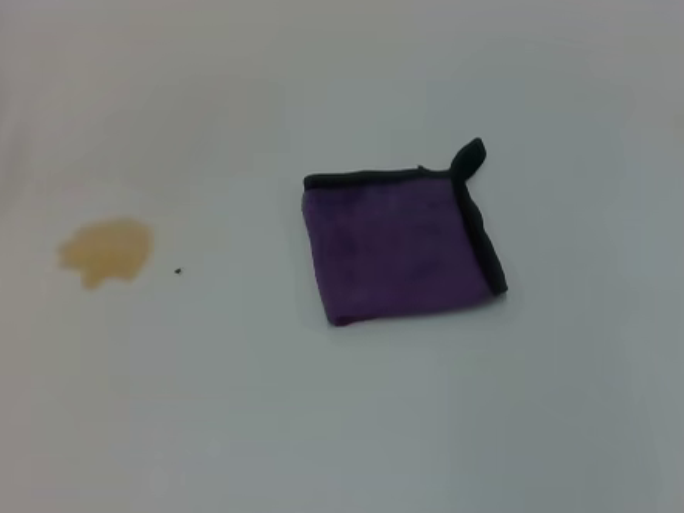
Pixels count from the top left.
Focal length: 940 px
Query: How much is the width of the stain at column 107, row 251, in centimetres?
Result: 5.9 centimetres
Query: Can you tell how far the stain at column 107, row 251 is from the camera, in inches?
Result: 23.4 inches
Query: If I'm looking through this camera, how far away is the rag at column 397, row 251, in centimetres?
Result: 59.0 centimetres
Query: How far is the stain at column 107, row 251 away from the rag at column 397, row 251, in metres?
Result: 0.183 metres
